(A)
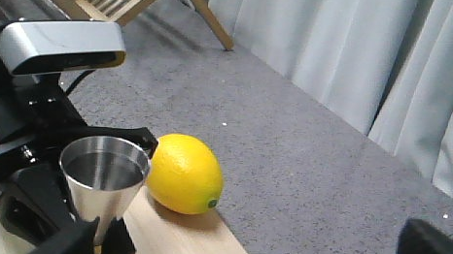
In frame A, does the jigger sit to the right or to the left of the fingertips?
Left.
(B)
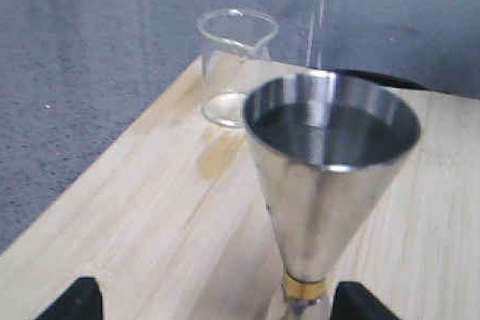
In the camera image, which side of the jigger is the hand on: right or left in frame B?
Left.
